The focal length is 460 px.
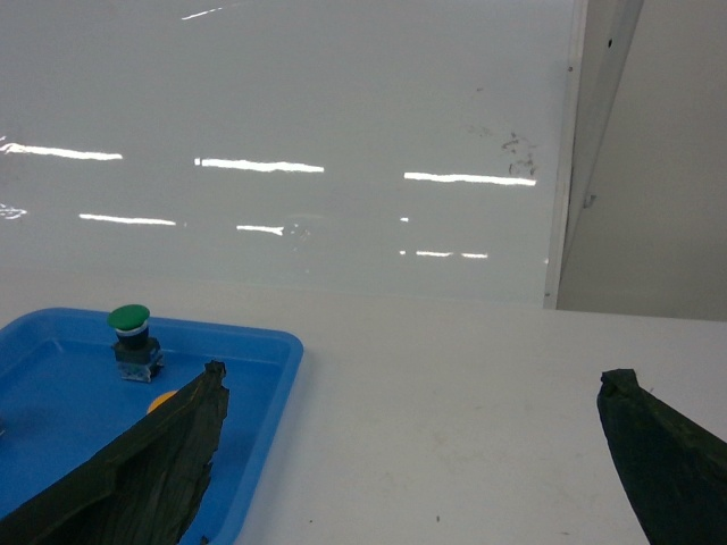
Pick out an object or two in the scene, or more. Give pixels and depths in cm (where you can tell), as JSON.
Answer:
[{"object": "yellow button", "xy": [159, 401]}, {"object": "vertical wall post", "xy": [574, 170], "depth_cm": 61.4}]

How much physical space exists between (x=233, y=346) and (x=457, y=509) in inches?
11.05

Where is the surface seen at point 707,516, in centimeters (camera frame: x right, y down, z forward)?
(5.4, 3.7, 7.1)

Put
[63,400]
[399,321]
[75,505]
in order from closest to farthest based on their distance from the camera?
[75,505]
[63,400]
[399,321]

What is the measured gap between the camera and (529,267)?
2.101 ft

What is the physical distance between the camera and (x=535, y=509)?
36.8 centimetres

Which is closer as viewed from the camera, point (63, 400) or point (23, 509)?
point (23, 509)

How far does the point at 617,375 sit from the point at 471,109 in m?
0.585

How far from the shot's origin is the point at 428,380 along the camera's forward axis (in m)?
0.492

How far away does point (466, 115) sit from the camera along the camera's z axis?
616 millimetres

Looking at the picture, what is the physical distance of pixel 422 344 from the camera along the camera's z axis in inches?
21.49

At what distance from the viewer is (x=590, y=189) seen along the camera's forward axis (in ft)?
2.041

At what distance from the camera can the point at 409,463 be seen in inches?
15.80

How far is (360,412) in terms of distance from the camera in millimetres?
447

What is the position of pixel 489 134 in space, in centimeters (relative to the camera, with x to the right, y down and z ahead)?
(16.5, -20.4, 62.0)

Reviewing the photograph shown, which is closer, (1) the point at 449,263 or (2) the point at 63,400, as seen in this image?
(2) the point at 63,400

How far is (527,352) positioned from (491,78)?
1.206 feet

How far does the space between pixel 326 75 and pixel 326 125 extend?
0.065 m
